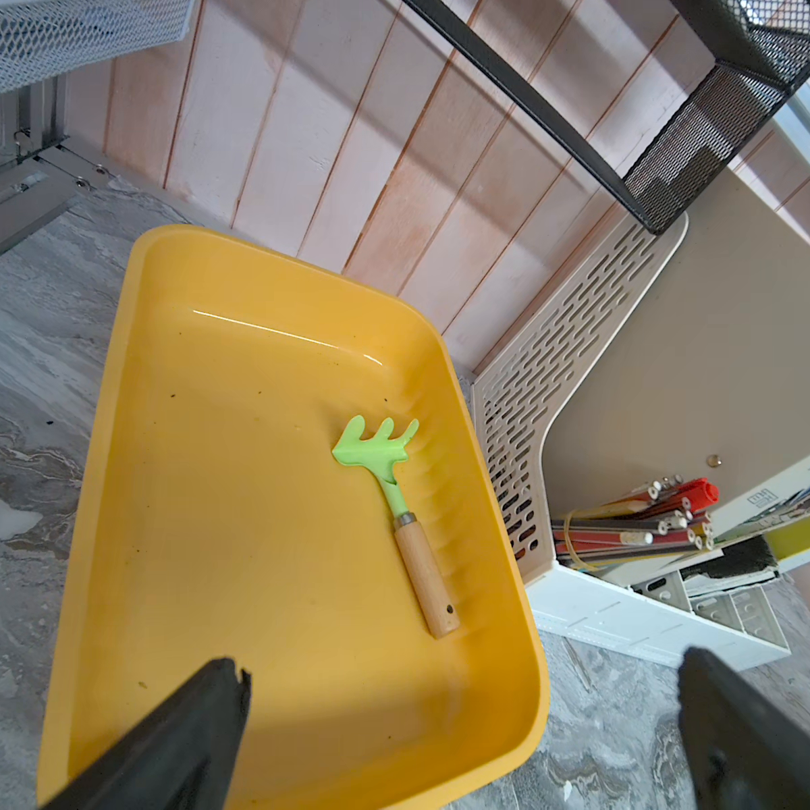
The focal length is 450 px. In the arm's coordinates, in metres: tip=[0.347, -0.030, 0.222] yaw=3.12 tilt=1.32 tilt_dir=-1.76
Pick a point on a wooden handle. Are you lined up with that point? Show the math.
Wooden handle: at (418, 558)
Spot straight below the gripper: (218, 809)
Gap right in the image ≈ 0.089 m
Gap up in the image ≈ 0.142 m
Image right, in the arm's axes = (cos(yaw), sin(yaw)) = (cos(3.12), sin(3.12)) = (-1.000, 0.022)
Image up, in the arm's axes = (-sin(yaw), cos(yaw)) = (-0.022, -1.000)
Move = gap right * image right + gap up * image up = 0.089 * (-1.000, 0.022) + 0.142 * (-0.022, -1.000) = (-0.092, -0.140) m
New position = tip + move = (0.347, -0.030) + (-0.092, -0.140) = (0.255, -0.170) m
Distance to move = sqrt((-0.092)^2 + (-0.140)^2) = 0.168 m
Lined up (within 0.02 m)? 0.168 >= 0.02, so no
